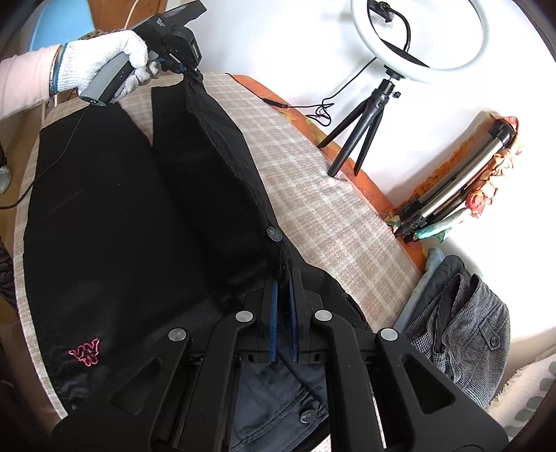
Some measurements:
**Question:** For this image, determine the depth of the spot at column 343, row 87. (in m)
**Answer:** 0.409m

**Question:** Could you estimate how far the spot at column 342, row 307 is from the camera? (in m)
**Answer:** 0.151m

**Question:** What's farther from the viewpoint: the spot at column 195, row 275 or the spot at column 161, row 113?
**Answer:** The spot at column 161, row 113

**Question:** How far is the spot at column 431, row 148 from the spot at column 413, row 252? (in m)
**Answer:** 0.205m

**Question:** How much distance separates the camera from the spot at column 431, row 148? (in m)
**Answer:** 0.315m

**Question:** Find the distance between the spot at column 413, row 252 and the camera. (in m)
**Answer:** 0.358m

